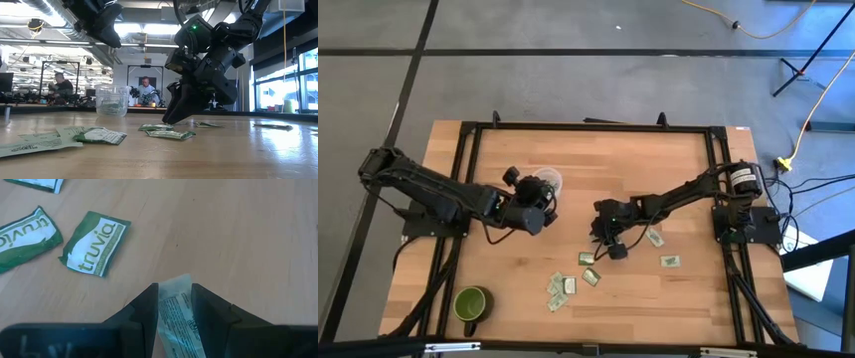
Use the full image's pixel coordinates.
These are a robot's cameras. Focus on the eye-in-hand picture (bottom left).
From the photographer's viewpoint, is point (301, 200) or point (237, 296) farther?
point (301, 200)

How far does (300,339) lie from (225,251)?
0.095 m

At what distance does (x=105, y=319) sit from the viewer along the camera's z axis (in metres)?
0.105

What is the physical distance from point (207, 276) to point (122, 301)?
6.3 cm

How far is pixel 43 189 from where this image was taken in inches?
5.51

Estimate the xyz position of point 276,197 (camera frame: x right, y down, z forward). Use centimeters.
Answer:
(10.5, -6.3, 14.2)

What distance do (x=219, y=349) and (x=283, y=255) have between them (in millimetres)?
98

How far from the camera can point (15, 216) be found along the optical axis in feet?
0.428

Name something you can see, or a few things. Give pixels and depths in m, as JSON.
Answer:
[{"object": "sachet", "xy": [175, 309], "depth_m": 0.104}]

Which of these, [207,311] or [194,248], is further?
[194,248]

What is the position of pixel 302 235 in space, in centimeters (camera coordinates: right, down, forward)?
(11.6, -2.7, 12.9)

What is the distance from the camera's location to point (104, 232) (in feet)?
0.407

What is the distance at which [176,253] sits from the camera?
0.122m

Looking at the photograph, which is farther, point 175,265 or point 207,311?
point 175,265

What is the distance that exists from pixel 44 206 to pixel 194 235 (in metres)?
0.126

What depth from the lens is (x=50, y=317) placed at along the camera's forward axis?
0.344 feet

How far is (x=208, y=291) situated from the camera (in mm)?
96

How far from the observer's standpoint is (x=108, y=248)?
119 mm
